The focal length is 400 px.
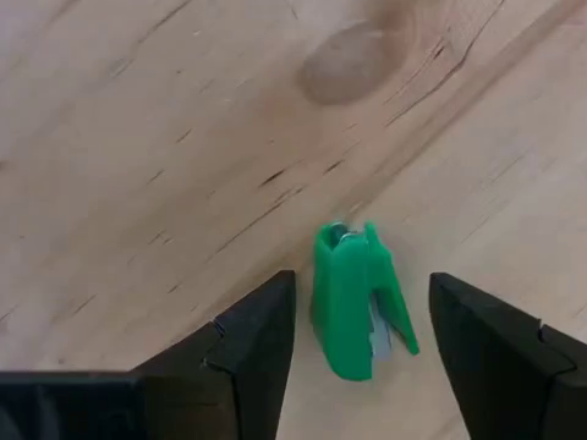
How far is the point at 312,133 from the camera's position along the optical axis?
9.9cm

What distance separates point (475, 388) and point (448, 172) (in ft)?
0.188

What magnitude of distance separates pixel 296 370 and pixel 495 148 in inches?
3.43

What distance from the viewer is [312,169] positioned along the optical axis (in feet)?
0.335

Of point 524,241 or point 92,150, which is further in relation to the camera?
point 524,241

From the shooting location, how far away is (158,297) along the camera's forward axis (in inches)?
4.17

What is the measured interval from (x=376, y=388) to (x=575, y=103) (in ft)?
0.345

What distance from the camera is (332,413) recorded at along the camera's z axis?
12.5 centimetres

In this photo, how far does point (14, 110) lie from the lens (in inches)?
3.52

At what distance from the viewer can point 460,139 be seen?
10.5 cm

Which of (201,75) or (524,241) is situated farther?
(524,241)

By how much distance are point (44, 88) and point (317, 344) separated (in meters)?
0.093

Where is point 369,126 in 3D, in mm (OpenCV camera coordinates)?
(20, -24, 101)

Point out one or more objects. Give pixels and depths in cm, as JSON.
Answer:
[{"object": "single green staple remover", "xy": [355, 300], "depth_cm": 10.1}]

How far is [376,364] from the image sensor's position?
12.2 centimetres

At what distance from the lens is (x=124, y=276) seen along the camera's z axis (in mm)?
103

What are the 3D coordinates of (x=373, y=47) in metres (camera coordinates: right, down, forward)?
(0.020, -0.042, 0.096)
